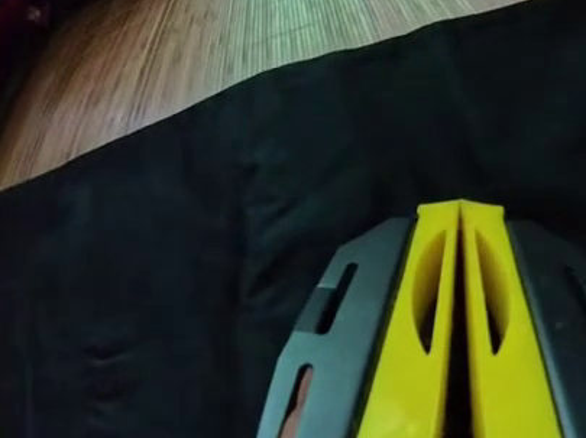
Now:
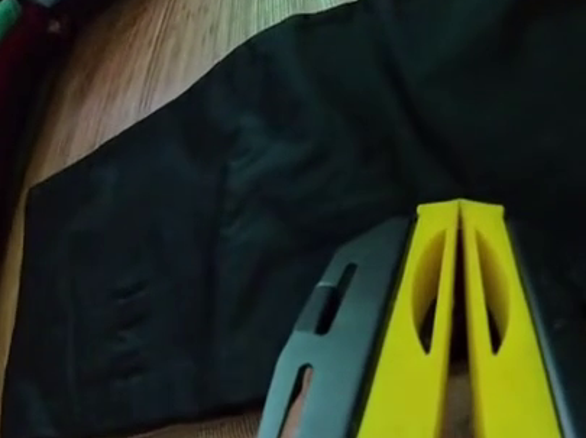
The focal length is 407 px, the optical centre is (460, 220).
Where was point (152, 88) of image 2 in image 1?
[145, 98]
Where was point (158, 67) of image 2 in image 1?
[153, 74]
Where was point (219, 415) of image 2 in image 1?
out of view
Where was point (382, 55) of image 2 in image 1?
[444, 100]
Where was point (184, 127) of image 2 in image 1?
[184, 152]
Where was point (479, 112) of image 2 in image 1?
[569, 182]
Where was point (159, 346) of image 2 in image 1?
[153, 429]
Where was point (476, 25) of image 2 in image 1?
[552, 81]
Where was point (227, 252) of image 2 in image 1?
[249, 321]
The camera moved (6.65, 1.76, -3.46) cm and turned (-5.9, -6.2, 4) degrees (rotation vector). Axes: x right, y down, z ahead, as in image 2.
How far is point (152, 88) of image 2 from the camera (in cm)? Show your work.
Match in image 1: (145, 98)
Lens distortion: too large to triangulate
Depth ≈ 36.6 cm
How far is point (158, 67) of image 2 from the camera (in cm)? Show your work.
Match in image 1: (153, 74)
Lens distortion: too large to triangulate
Depth ≈ 38.5 cm
